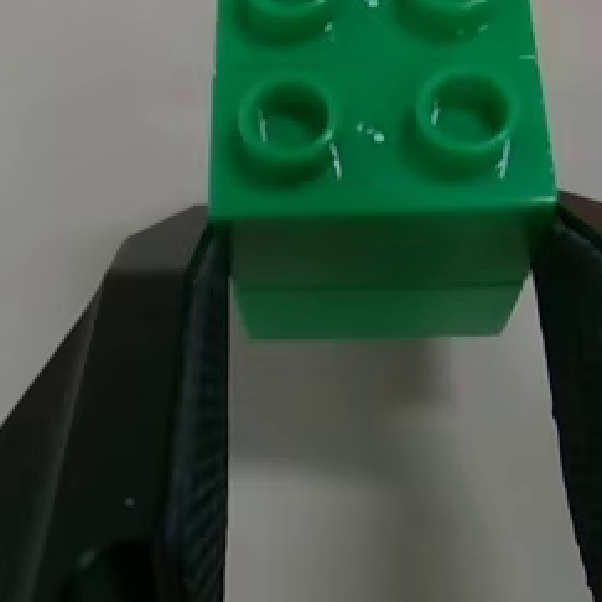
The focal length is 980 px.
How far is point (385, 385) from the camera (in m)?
0.113
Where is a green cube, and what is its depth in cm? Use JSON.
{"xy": [382, 169], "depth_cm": 9.2}
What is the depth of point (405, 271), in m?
0.101
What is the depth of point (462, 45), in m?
0.097
